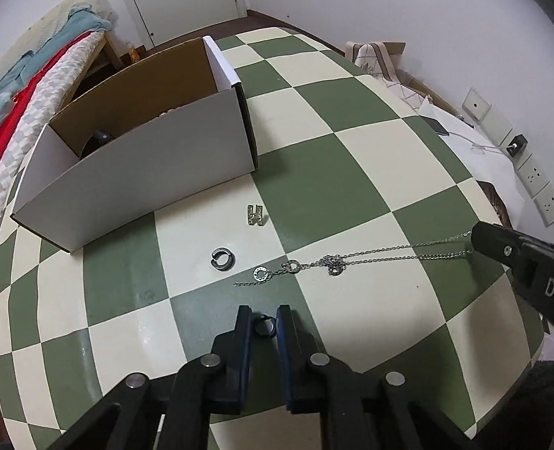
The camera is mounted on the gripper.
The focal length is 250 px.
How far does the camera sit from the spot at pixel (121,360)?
11.8 cm.
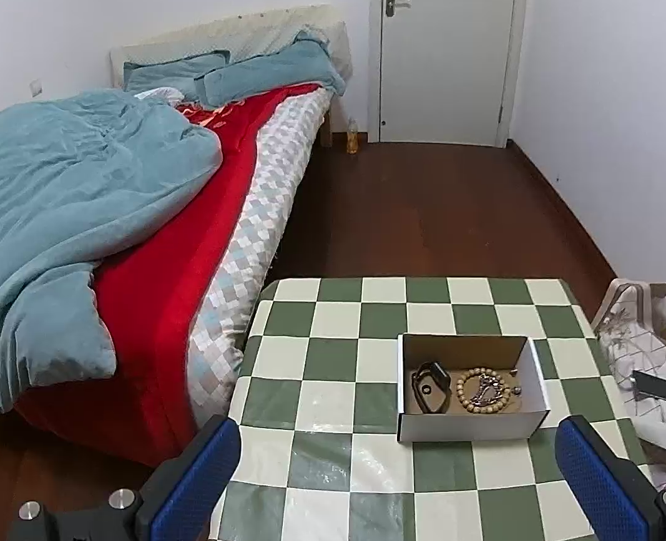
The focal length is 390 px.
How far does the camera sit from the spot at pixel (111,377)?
55.9 cm.
